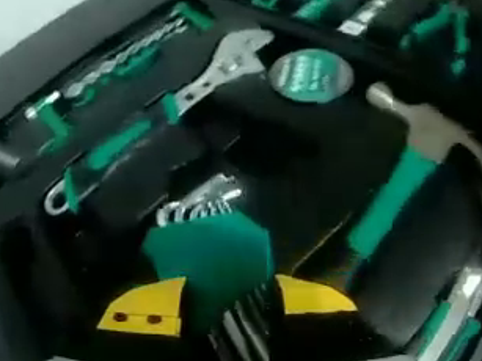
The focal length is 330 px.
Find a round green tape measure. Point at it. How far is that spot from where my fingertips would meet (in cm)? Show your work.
Where the fingertips would meet: pixel (216, 261), depth ≈ 12.4 cm
Round green tape measure: pixel (305, 77), depth ≈ 20.8 cm
Ahead = object depth - fingertip depth = 20.8 - 12.4 = 8.4 cm
Right of the fingertips ≈ 5.5 cm
Down from the fingertips ≈ -8.6 cm
Distance = √(ahead² + right² + down²) = √(8.4² + 5.5² + (-8.6)²) = 13.2 cm
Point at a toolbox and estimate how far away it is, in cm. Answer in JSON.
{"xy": [29, 262], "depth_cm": 15.7}
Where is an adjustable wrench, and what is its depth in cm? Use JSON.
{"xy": [214, 71], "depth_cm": 23.3}
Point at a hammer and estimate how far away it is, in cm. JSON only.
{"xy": [413, 168], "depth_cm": 15.5}
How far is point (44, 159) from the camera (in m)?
0.210
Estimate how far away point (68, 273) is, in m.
0.150
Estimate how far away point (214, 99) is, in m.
0.213
